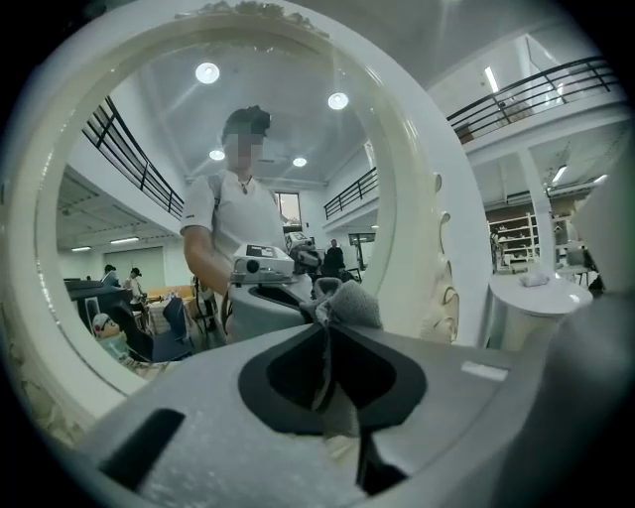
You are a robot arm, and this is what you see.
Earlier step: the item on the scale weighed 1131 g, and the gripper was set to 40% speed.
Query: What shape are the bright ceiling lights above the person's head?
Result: Round
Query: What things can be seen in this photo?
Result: A framed mirror, a person in a white shirt, a grey gripper, ceiling lights, black railings, chairs, shelves and a small white table.
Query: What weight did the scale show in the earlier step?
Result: 1131 g
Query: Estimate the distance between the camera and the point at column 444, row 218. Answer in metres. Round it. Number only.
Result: 0.18
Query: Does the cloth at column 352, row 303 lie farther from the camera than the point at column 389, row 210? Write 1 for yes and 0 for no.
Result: 0
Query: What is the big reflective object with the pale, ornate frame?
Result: A mirror
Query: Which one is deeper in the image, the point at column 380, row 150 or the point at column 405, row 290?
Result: point at column 380, row 150
